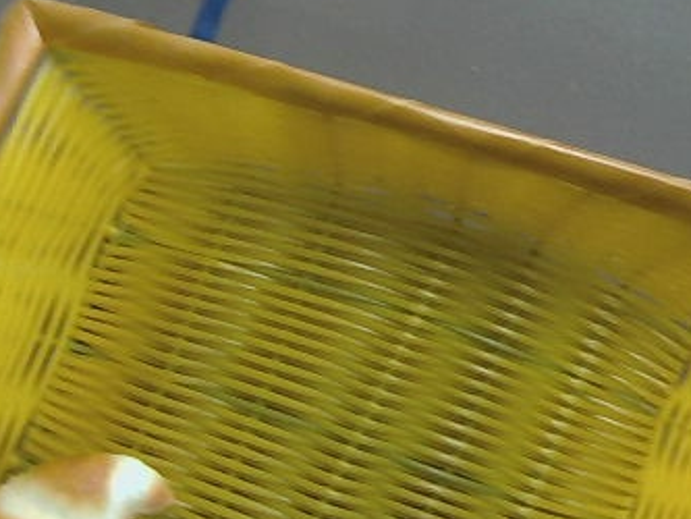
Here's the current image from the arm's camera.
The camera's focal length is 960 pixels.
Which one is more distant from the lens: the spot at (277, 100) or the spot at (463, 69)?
The spot at (463, 69), I'd say.
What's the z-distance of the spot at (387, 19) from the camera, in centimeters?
It's roughly 36.3cm from the lens.
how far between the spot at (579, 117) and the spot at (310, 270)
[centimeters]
roughly 11.6cm
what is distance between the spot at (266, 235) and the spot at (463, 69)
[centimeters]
I get 9.7cm.
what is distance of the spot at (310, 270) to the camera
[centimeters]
That's 35.3cm.
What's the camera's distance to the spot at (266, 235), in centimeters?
I'd say 35.5cm.
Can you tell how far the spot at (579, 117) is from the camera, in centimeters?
Close to 35.3cm.
